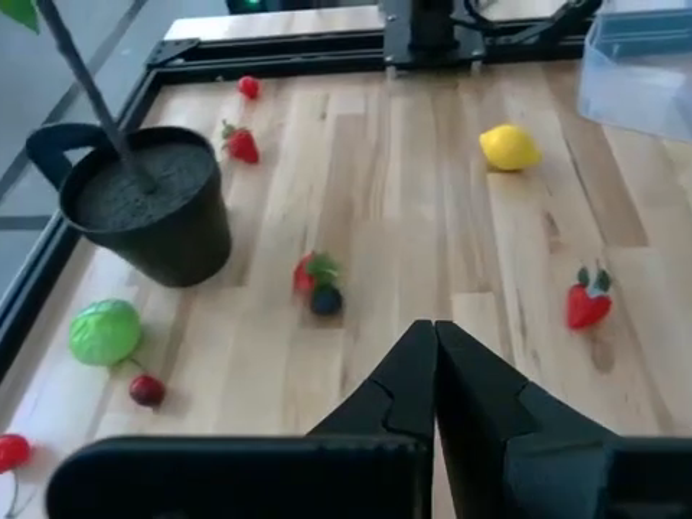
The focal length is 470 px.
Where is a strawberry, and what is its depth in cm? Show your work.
Location: (588, 300)
Edge pixels: (589, 273), (589, 325)
Apparent size = 325 - 273 = 52 px
Physical size ~ 4.0 cm
Depth = focal length * physical size / apparent size = 470 * 4.0 / 52 = 36.2 cm
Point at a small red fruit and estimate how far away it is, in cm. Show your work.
Location: (9, 449)
Edge pixels: (7, 434), (7, 470)
Apparent size = 470 - 434 = 36 px
Physical size ~ 2.4 cm
Depth = focal length * physical size / apparent size = 470 * 2.4 / 36 = 31.3 cm
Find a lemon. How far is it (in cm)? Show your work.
Location: (508, 146)
Edge pixels: (487, 159), (531, 137)
Apparent size = sqrt((531 - 487)**2 + (159 - 137)**2) = 49 px
Physical size ~ 4.6 cm
Depth = focal length * physical size / apparent size = 470 * 4.6 / 49 = 44.1 cm
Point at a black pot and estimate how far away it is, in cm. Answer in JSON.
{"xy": [175, 247], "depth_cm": 35.7}
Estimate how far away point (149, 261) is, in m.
0.364
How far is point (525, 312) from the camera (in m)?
0.368
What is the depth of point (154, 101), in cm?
58.8
